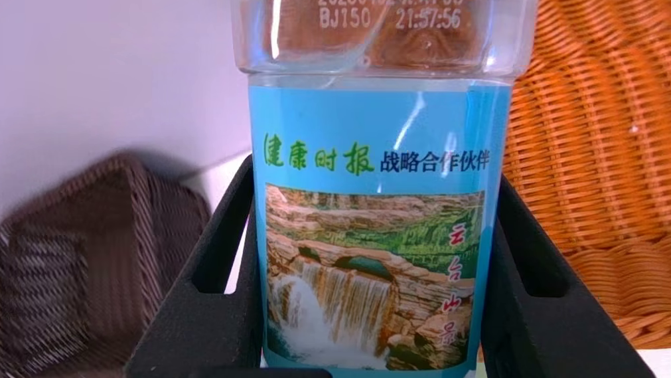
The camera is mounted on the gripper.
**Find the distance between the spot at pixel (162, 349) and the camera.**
7 cm

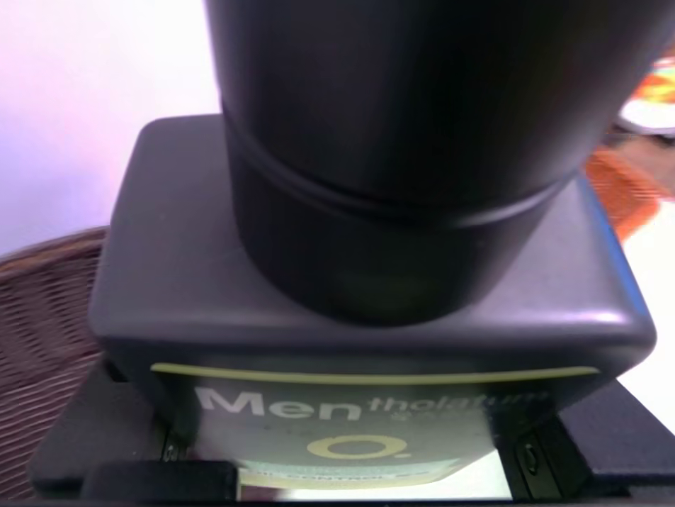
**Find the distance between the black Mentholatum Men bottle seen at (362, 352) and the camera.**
8 cm

